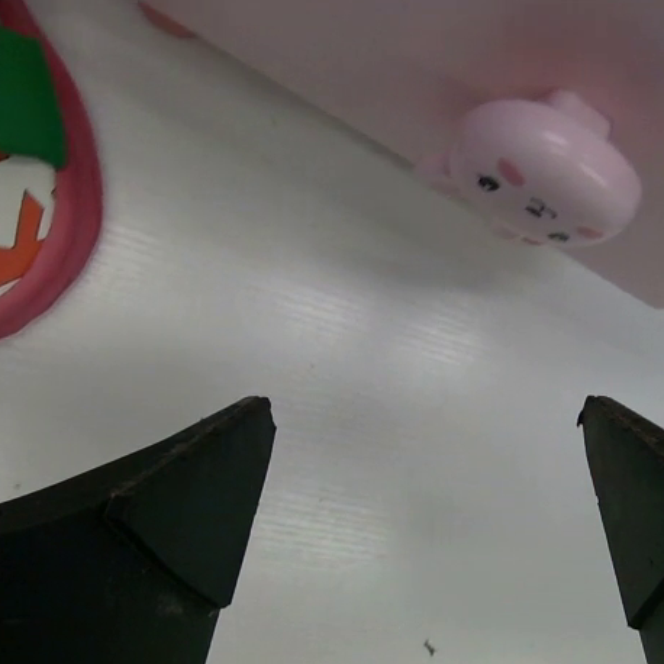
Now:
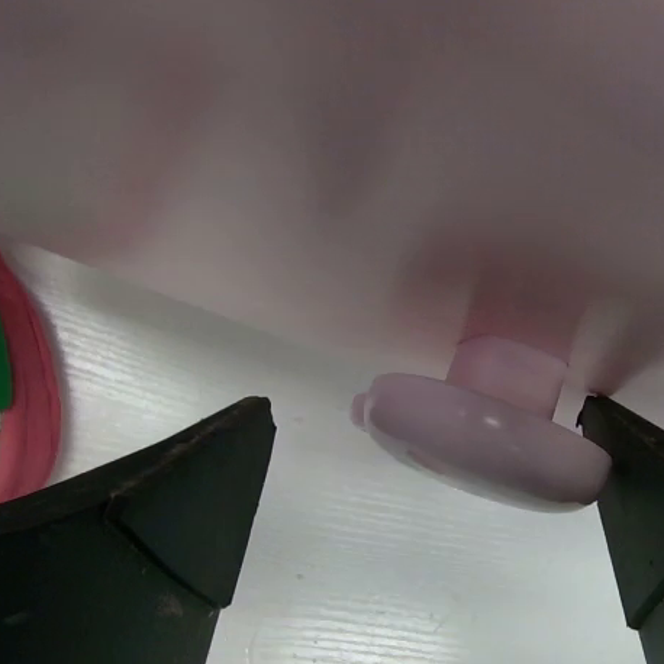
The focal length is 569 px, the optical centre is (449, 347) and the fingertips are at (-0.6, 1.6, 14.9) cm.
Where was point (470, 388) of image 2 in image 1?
[555, 108]
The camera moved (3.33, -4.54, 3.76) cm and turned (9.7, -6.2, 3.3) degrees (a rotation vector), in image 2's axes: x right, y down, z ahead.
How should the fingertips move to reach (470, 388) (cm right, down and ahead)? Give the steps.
Match in image 1: (555, 108)
Lens distortion: small
With the camera's turn undone = (555, 108) rotated by (-9.7, 6.2, -3.3) degrees = (602, 203)
Parallax in y = 203 − 388 = -185 px
Pixels from centre = 203 − 347 = -144 px
Depth = (focal length × move down − pixels from centre × move ahead) ÷ parallax = (569 × (-4.54) − (-144) × 3.76) ÷ (-185) = (-2583.26 − (-541.44)) ÷ (-185) = -2041.82 ÷ (-185) = 11.0 cm
Right of the camera = (x − centre x) × depth ÷ focal length = (470 − 449) × 11.0 ÷ 569 = 0.4 cm
Down from the camera = (y − centre y) × depth ÷ focal length = (388 − 347) × 11.0 ÷ 569 = 0.8 cm
Offset = (right, down, depth) − fingertips = (0.4, 0.8, 11.0) − (-0.6, 1.6, 14.9) = (1.0, -0.8, -3.9) cm
Between the fingers? no
